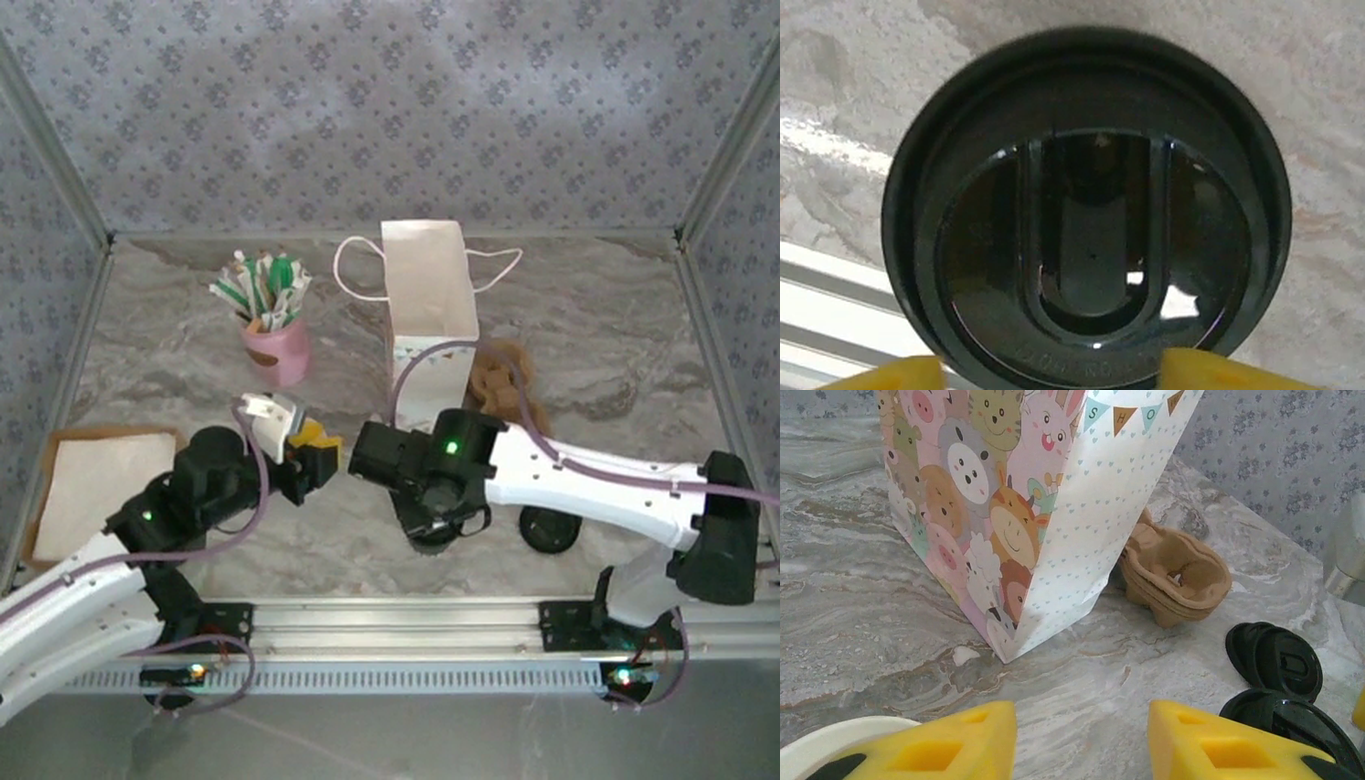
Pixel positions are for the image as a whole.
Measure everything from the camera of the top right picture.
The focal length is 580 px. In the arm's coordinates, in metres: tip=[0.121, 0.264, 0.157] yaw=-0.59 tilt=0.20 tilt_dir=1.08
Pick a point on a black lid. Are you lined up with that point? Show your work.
Black lid: pixel (1085, 220)
Spot straight below the gripper: (1055, 306)
Offset right in the picture ≈ 0.006 m
Offset up in the picture ≈ 0.018 m
Picture right, in the arm's axes = (cos(yaw), sin(yaw)) = (cos(-0.59), sin(-0.59)) = (0.831, -0.556)
Picture up, in the arm's axes = (-sin(yaw), cos(yaw)) = (0.556, 0.831)
Move = offset right · picture right + offset up · picture up = 0.006 · (0.831, -0.556) + 0.018 · (0.556, 0.831) = (0.015, 0.012) m
New position = tip + move = (0.121, 0.264) + (0.015, 0.012) = (0.136, 0.276) m
Distance to move = √(0.015² + 0.012²) = 0.019 m
Lined up (within 0.02 m)? 0.019 < 0.02, so yes
